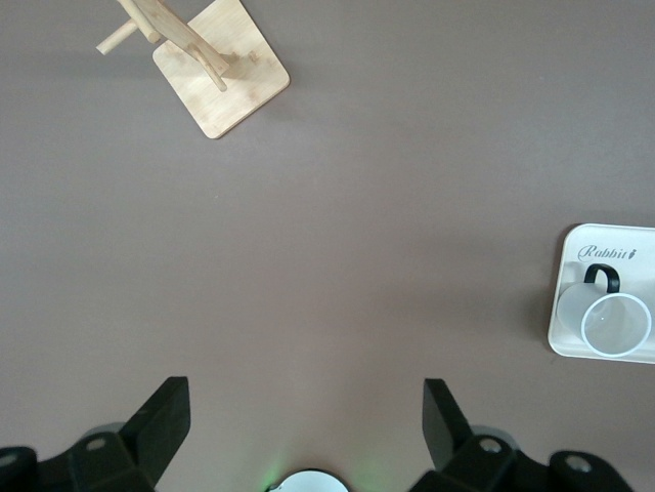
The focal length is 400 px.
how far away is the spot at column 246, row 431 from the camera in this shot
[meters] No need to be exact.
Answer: Around 0.72 meters.
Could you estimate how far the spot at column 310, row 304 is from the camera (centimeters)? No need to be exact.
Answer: 67 centimeters, roughly.
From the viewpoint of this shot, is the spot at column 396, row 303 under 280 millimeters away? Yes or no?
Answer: No.
